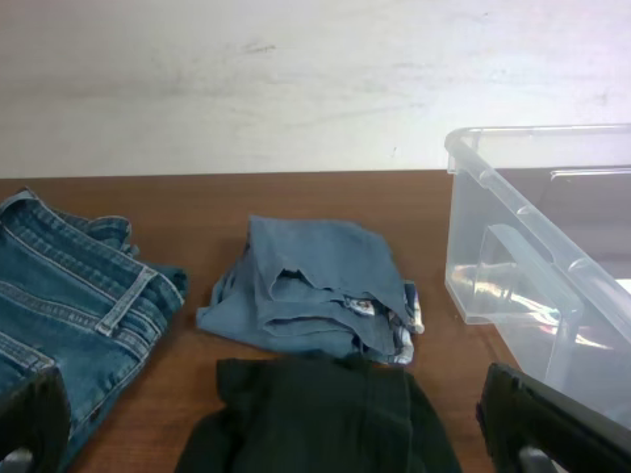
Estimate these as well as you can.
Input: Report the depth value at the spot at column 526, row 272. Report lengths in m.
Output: 0.264
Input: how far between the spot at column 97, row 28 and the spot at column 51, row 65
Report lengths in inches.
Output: 3.3
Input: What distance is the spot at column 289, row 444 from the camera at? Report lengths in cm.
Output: 20.4
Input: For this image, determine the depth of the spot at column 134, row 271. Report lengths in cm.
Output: 33.6
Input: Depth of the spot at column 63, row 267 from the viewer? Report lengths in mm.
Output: 337
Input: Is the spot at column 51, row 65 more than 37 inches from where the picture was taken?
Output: no
